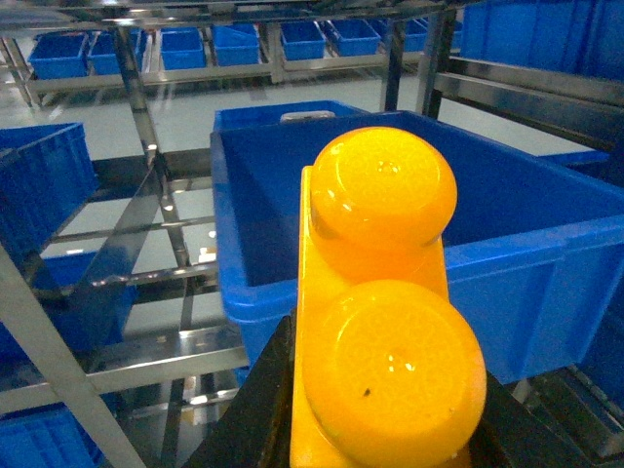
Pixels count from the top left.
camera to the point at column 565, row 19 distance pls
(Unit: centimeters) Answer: 78.7 centimeters
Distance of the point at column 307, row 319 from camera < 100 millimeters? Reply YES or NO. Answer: YES
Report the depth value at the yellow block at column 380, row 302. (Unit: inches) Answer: 2.4 inches
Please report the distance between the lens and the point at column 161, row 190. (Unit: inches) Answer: 41.1 inches
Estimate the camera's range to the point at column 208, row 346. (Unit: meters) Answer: 0.439 meters
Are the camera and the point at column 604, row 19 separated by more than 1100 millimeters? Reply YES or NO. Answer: NO
